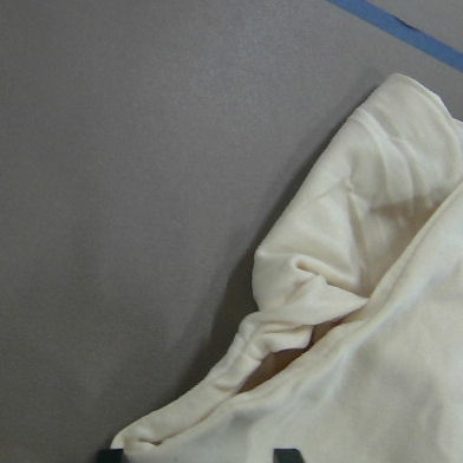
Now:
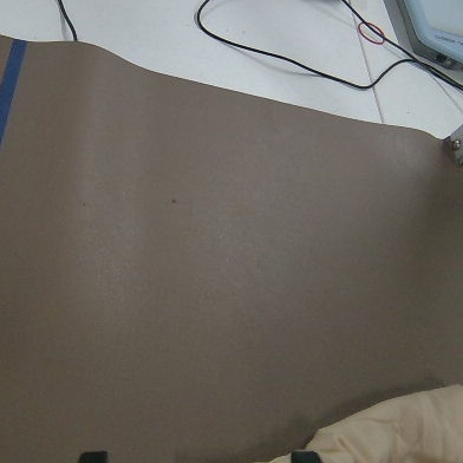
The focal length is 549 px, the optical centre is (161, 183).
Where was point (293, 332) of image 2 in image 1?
out of view
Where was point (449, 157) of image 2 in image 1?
out of view
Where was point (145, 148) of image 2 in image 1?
out of view
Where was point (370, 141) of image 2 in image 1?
out of view
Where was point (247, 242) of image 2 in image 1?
out of view
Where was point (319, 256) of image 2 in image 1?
out of view
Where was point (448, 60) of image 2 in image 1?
out of view
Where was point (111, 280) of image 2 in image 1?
out of view
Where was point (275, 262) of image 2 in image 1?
out of view
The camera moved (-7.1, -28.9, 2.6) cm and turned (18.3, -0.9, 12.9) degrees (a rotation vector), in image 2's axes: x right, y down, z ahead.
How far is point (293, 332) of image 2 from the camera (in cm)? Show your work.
Match in image 1: out of view, so can't triangulate
Depth by eye: about 33.4 cm
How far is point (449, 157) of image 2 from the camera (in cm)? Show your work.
Match in image 1: out of view, so can't triangulate
Depth by eye: about 46.6 cm
